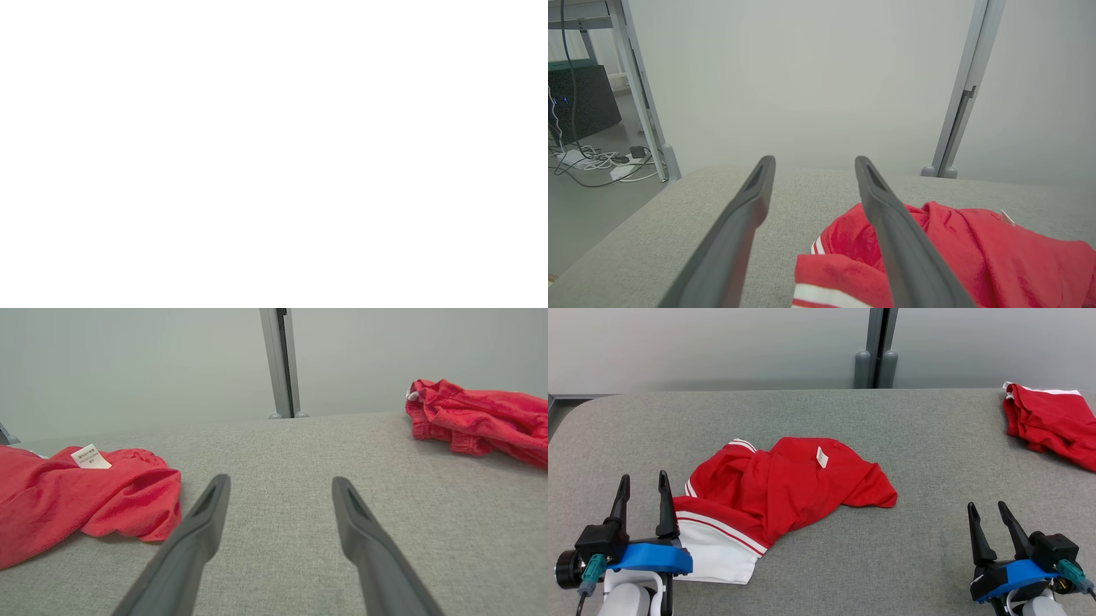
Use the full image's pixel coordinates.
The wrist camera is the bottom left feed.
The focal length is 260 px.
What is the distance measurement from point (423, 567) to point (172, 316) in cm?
68.4

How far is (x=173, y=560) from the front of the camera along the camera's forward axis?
0.07 m

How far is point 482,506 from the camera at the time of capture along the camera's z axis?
0.19 m

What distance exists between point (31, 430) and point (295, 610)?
1144 millimetres

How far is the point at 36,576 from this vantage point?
0.655 ft

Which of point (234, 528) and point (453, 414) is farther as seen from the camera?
point (453, 414)

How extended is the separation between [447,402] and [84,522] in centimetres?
34.0

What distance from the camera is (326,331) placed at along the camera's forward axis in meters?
0.56

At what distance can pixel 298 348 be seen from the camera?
1.955 feet

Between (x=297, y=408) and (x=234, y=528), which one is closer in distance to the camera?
(x=234, y=528)

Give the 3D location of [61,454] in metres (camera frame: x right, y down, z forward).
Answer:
(-0.223, -0.008, 0.275)

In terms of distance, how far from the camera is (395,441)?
285 mm

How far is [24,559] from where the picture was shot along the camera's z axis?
0.21 meters

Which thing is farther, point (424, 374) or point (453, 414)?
point (424, 374)

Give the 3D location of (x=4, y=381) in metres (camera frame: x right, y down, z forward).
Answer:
(-0.834, -0.250, 0.801)

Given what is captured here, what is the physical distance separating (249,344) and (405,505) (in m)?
0.54

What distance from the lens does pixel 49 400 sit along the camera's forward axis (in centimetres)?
81.0

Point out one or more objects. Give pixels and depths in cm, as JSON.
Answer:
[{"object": "garment", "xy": [51, 498], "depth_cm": 21.1}]
